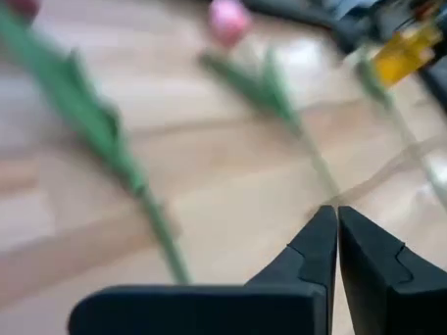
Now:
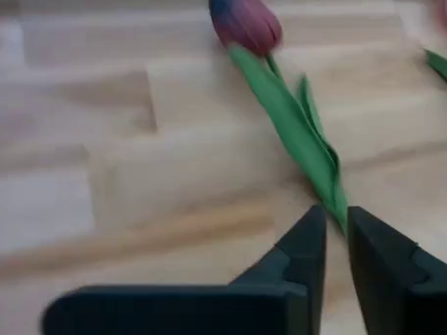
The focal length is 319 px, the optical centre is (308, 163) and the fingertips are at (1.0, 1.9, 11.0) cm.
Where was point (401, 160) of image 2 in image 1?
[188, 131]
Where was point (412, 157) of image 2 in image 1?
[196, 130]
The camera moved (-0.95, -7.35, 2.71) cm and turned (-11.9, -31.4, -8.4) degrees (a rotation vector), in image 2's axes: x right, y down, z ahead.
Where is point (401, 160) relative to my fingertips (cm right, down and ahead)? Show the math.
Match in image 1: (188, 131)
Lens distortion: small
Without the rotation = (188, 131) rotated by (11.9, 31.4, 8.4) degrees = (379, 59)
Parallax in y = 59 − 160 = -101 px
Pixels from centre = 59 − 163 = -104 px
Depth = (focal length × move down − pixels from centre × move ahead) / parallax = (319 × (-7.35) − (-104) × 2.71) / (-101) = (-2344.65 − (-281.84)) / (-101) = -2062.81 / (-101) = 20.4 cm
Right of the camera = (x − centre x) × depth / focal length = (401 − 308) × 20.4 / 319 = 5.9 cm
Down from the camera = (y − centre y) × depth / focal length = (160 − 163) × 20.4 / 319 = -0.2 cm
From the fingertips = (right, down, depth) − fingertips = (5.9, -0.2, 20.4) − (1.0, 1.9, 11.0) = (4.9, -2.1, 9.4) cm
Would closing now pinch that exact spot? no
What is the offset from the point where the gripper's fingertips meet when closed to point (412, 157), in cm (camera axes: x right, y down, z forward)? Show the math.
Match in image 1: (196, 130)
Lens distortion: small
Without the rotation = (196, 130) rotated by (11.9, 31.4, 8.4) degrees = (386, 58)
Parallax in y = 58 − 157 = -99 px
Pixels from centre = 58 − 163 = -105 px
Depth = (focal length × move down − pixels from centre × move ahead) / parallax = (319 × (-7.35) − (-105) × 2.71) / (-99) = (-2344.65 − (-284.55)) / (-99) = -2060.1 / (-99) = 20.8 cm
Right of the camera = (x − centre x) × depth / focal length = (412 − 308) × 20.8 / 319 = 6.8 cm
Down from the camera = (y − centre y) × depth / focal length = (157 − 163) × 20.8 / 319 = -0.4 cm
From the fingertips = (right, down, depth) − fingertips = (6.8, -0.4, 20.8) − (1.0, 1.9, 11.0) = (5.8, -2.3, 9.8) cm
Would closing now pinch that exact spot? no
